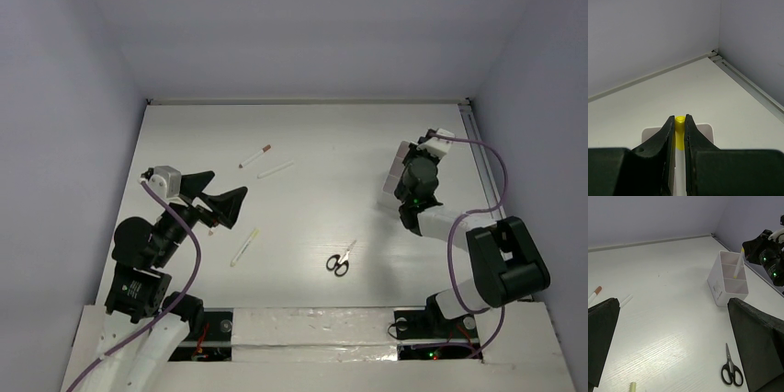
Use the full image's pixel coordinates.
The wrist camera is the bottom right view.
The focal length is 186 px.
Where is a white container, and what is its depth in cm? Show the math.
Pixel: (726, 289)
Opposite edges: (707, 281), (745, 275)
Size in the image = √((745 − 707)² + (281 − 275)²) = 38 px
Actual size ≈ 14.2 cm
Depth = focal length × actual size ÷ size in the image = 186 × 14.2 ÷ 38 = 69.5 cm
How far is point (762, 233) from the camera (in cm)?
49.0
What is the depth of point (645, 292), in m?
0.604
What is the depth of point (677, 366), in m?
0.452
